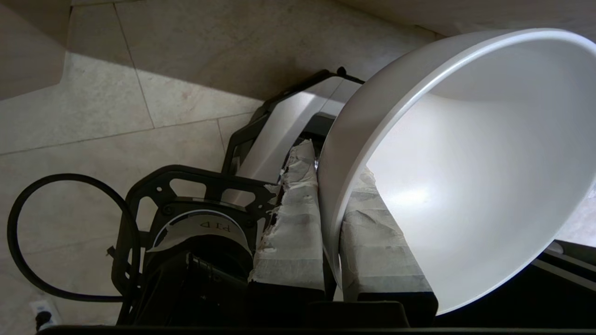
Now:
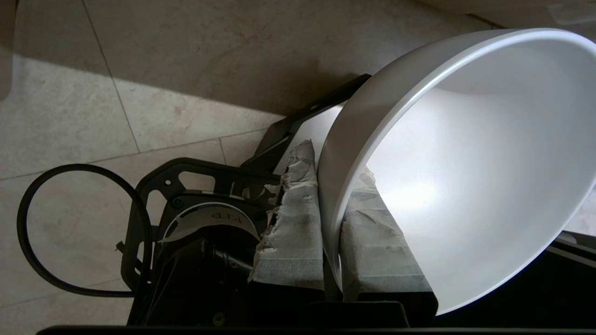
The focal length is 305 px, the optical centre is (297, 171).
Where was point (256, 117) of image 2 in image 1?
[246, 102]
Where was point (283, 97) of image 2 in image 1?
[268, 87]
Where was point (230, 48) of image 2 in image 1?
[226, 47]
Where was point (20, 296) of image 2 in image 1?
[56, 242]
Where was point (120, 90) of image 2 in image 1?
[141, 78]
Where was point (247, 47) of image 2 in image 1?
[239, 47]
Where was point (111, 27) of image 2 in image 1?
[135, 30]
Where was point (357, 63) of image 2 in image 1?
[326, 61]
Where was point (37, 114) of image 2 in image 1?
[77, 95]
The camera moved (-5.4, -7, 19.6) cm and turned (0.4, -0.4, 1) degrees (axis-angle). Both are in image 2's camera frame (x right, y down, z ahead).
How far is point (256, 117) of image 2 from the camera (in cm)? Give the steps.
In image 1: (246, 102)
Lens distortion: small
With the camera's turn undone = (246, 102) rotated by (-0.4, 0.4, -1) degrees = (247, 105)
Disparity in y = 105 - 117 = -12 px
Pixels from centre = 105 - 171 = -66 px
Depth = (focal length × move down - pixels from centre × move ahead) / disparity = (305 × (-7) - (-66) × 19.6) / (-12) = (-2135 - (-1293.6)) / (-12) = -841.4 / (-12) = 70.1 cm
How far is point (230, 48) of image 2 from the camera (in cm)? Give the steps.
In image 1: (226, 47)
Lens distortion: small
With the camera's turn undone = (226, 47) rotated by (-0.4, 0.4, -1) degrees = (226, 51)
Disparity in x = 226 - 230 = -4 px, too small to triangulate
Estimated depth ≈ 65.2 cm
